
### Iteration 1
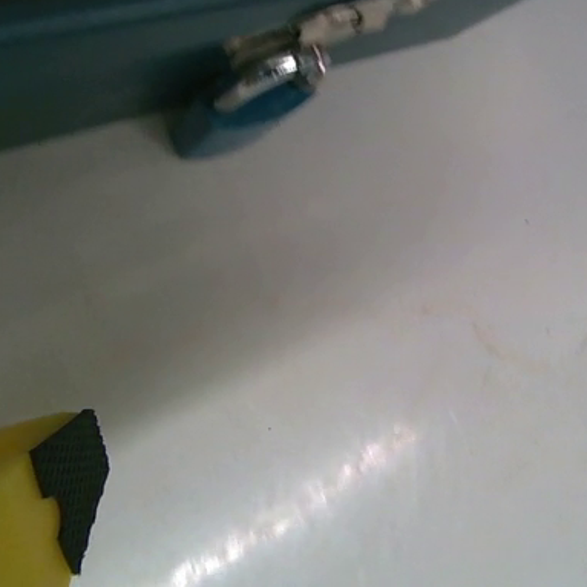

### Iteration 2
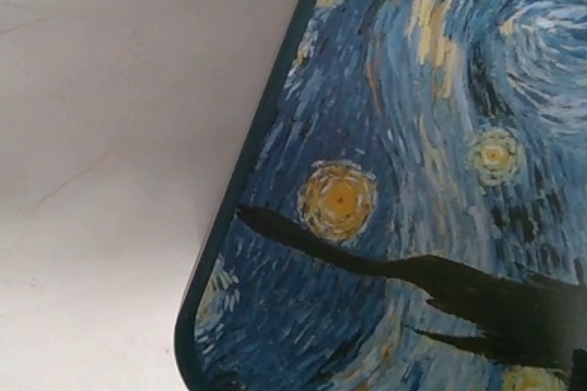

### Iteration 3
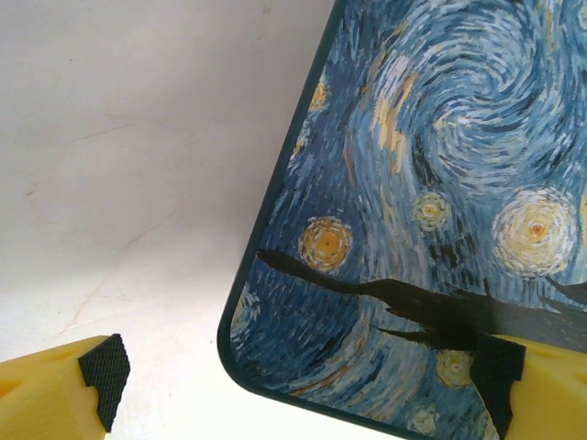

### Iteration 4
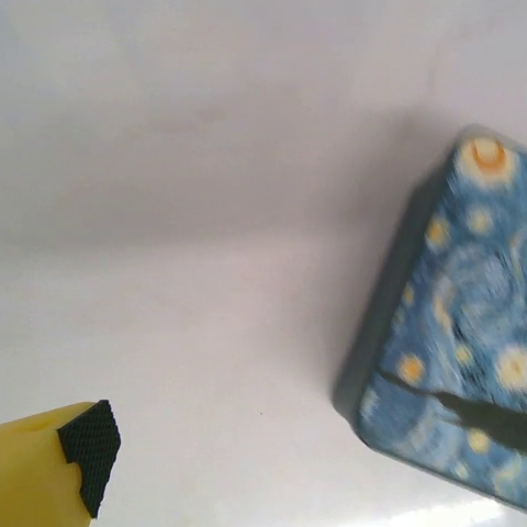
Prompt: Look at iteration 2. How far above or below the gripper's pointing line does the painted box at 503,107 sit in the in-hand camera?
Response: That's 36 mm up, gripper frame.

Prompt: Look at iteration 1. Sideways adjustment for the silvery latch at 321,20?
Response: Estimate: 6 mm left.

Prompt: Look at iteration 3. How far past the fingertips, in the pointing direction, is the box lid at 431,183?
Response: It's 17 mm.

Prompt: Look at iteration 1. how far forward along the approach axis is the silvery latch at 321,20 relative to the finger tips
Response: Estimated 11 mm.

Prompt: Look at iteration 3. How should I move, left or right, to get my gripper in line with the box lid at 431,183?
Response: Right, I think.

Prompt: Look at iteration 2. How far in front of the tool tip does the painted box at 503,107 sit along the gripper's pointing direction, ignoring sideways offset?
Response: Approx. 27 mm.

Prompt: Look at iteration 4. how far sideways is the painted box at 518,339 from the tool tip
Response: 96 mm right or so.

